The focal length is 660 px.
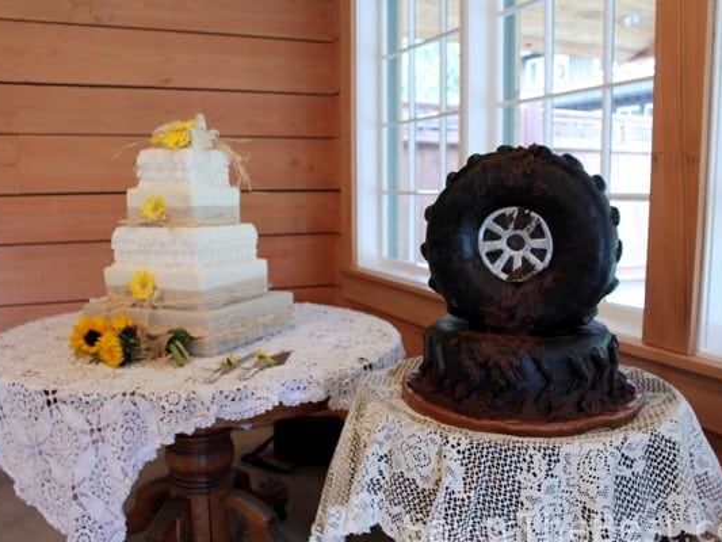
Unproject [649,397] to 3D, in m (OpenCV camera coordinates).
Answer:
(0.51, 0.22, 1.16)

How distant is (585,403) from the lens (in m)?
1.03

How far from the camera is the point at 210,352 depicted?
5.00 feet

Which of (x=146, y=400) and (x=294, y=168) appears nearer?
(x=146, y=400)

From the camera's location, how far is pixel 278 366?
1436 mm

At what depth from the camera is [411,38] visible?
98.1 inches

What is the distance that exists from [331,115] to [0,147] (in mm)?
1276

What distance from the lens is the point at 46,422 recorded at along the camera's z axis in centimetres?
127

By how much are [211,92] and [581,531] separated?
223cm

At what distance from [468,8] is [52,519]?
1.77m

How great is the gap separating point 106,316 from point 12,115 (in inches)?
48.5

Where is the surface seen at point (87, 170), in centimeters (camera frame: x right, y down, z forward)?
(-104, -38, 252)

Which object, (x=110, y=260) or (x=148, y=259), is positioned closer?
(x=148, y=259)

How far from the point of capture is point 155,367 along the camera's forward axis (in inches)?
56.6

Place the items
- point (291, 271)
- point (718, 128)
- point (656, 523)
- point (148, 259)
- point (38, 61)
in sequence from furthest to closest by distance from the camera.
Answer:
1. point (291, 271)
2. point (38, 61)
3. point (148, 259)
4. point (718, 128)
5. point (656, 523)

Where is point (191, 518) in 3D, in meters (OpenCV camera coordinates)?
(-0.45, 0.65, 1.74)

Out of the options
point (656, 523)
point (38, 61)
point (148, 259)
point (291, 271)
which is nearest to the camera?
point (656, 523)

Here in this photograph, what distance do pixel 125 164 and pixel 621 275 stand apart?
6.13ft

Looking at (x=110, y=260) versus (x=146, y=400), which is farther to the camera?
(x=110, y=260)

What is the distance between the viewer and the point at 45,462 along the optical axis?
1296 millimetres

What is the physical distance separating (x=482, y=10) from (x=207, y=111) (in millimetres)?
1172

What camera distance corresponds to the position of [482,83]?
6.82ft

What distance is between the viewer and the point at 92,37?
2.47 meters
